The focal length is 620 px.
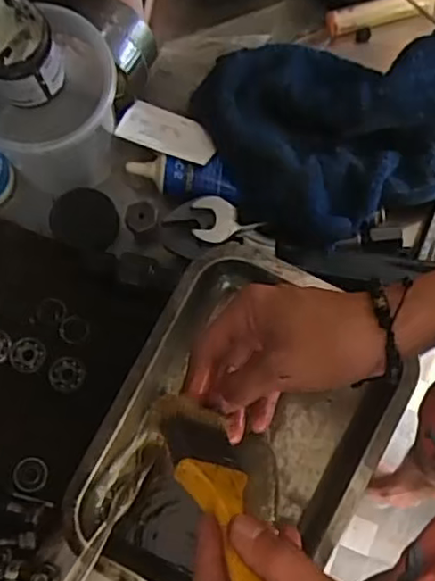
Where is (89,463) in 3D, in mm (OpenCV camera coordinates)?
(-92, 125, 440)

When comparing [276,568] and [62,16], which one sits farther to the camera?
[62,16]

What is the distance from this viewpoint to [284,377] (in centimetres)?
35.6

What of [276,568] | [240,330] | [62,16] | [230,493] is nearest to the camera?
[276,568]

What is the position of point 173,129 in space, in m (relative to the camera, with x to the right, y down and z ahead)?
(-0.037, -0.135, 0.543)

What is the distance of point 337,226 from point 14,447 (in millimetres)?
307

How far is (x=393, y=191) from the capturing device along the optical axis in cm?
50.9

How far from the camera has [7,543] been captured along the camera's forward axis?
450 millimetres

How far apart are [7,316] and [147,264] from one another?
0.405ft

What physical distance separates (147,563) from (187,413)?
5.64 inches

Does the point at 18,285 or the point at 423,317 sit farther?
the point at 18,285

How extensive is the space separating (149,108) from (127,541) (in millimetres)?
359

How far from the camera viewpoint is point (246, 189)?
0.505m

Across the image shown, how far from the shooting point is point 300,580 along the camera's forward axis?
0.281 metres

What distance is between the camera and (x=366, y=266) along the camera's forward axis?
1.610 ft

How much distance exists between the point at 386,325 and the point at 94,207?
299mm

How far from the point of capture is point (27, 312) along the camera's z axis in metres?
0.518

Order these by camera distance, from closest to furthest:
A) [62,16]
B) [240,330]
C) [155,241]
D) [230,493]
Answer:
[230,493]
[240,330]
[62,16]
[155,241]

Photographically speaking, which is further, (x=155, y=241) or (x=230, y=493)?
(x=155, y=241)

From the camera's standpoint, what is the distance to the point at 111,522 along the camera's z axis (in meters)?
0.428

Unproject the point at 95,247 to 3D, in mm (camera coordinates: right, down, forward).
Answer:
(-103, -35, 537)

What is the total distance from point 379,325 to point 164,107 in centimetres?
32.4

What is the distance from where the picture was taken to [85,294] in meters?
0.515
